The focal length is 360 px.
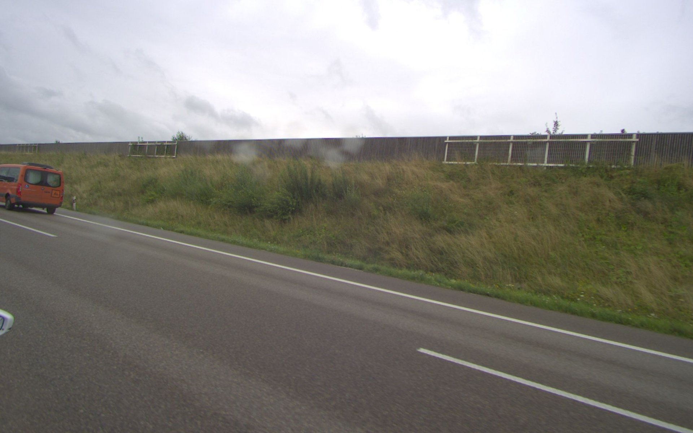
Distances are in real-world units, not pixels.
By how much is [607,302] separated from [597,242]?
3.97 meters

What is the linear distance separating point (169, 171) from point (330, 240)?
24914mm

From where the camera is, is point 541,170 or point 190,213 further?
point 190,213

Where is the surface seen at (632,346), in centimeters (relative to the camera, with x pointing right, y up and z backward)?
(538, -219, -673)

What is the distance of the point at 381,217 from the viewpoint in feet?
63.7

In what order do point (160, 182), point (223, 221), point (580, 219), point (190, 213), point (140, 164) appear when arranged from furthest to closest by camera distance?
point (140, 164), point (160, 182), point (190, 213), point (223, 221), point (580, 219)

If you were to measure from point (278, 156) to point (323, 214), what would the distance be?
46.2 ft

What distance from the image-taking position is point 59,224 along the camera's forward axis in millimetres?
14798

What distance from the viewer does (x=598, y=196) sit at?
679 inches

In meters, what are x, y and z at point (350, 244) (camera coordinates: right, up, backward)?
(0.12, -0.86, -17.86)

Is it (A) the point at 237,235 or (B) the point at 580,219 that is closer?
(B) the point at 580,219

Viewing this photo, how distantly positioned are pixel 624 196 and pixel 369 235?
1203 centimetres

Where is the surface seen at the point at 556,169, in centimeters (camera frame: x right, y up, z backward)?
(1171, 309, -2008)

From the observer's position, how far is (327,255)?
15.4 metres

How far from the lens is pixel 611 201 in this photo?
16095mm

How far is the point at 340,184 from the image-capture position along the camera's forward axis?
2281cm

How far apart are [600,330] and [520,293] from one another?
3.32 m

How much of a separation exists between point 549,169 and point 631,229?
20.8 ft

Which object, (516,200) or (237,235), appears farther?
(237,235)

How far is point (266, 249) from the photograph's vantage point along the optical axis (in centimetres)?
1720

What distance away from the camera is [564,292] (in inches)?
498

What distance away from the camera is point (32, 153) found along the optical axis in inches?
2373

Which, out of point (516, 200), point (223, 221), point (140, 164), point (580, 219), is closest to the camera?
point (580, 219)
